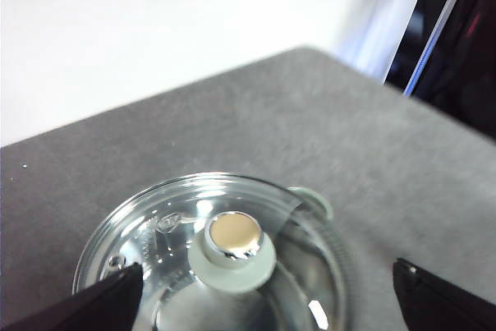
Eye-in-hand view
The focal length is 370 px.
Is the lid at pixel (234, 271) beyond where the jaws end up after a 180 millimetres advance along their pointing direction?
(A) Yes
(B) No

B

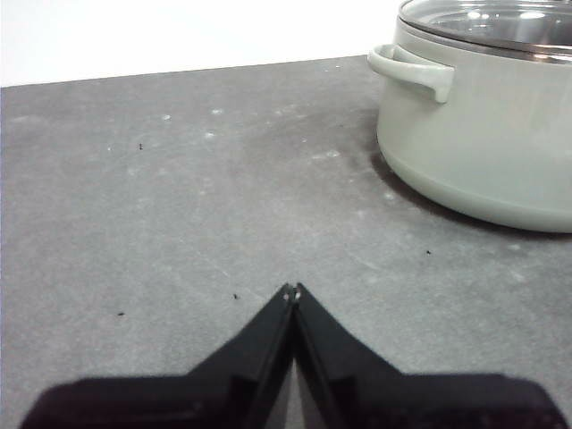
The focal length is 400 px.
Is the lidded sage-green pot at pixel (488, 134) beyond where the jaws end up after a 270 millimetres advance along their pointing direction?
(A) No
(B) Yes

A

